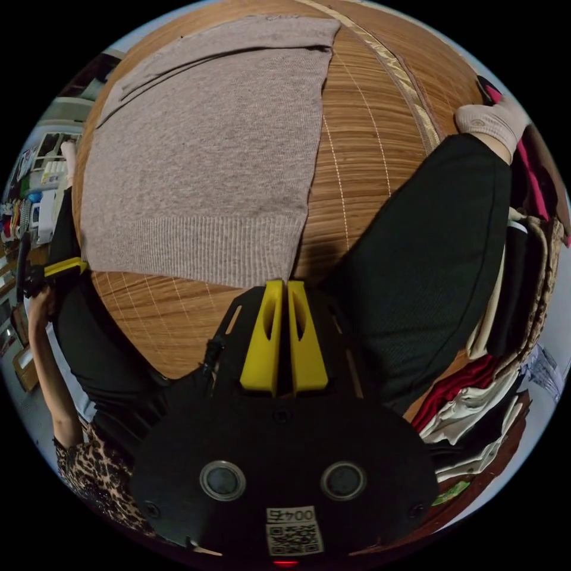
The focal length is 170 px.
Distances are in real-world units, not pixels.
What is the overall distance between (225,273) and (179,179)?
194mm

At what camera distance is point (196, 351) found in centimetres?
35.4

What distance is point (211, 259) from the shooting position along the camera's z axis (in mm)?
267

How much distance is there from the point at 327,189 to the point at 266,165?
9.9 cm

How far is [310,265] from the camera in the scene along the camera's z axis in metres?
0.269

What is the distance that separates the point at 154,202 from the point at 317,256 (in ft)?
1.069

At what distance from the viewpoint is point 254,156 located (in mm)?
203

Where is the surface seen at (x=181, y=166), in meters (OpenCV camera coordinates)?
(-0.184, -0.216, 0.207)

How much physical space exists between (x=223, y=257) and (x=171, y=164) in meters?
0.209

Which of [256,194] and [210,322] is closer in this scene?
[256,194]

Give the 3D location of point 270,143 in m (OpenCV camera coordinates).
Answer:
(-0.025, -0.221, 0.193)

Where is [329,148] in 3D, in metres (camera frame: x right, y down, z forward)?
(0.065, -0.218, 0.197)

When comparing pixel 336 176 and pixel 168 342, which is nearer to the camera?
pixel 336 176

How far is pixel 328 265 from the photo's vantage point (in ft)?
0.874

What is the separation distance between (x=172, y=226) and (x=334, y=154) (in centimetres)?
30.3

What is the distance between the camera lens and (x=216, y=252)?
0.860 feet

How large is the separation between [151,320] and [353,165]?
539 mm

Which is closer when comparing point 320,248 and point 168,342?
point 320,248

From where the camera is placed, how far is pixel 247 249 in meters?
0.257

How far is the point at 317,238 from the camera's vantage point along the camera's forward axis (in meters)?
0.251

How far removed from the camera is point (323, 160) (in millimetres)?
205
